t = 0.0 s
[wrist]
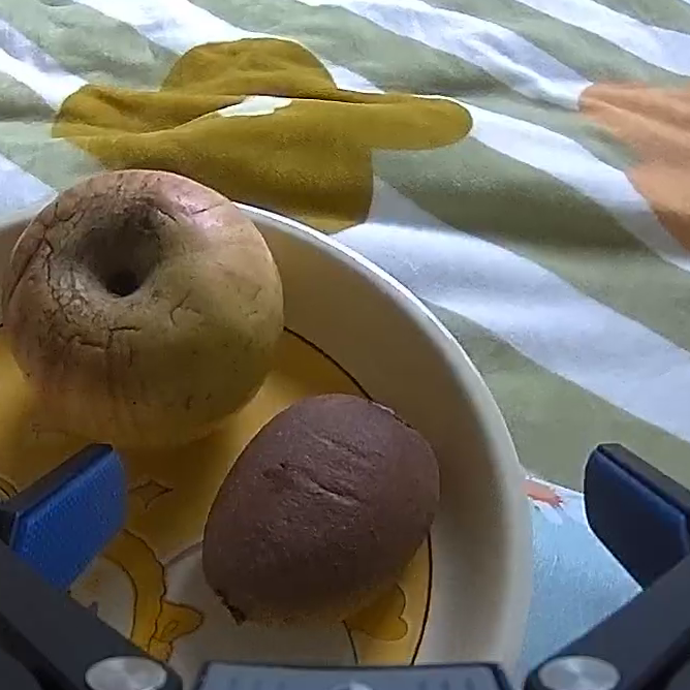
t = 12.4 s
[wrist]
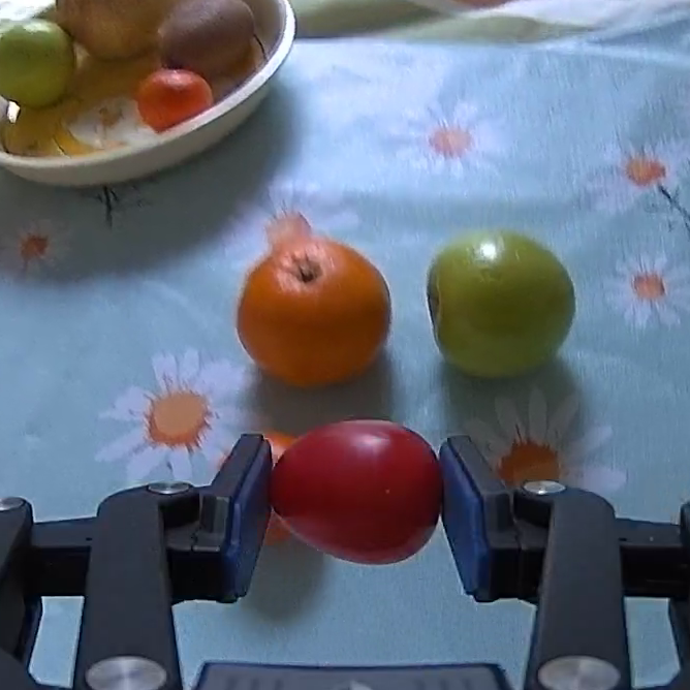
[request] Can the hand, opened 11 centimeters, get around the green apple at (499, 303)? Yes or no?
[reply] Yes.
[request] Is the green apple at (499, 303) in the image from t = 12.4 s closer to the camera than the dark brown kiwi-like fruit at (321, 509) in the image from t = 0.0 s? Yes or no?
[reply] No.
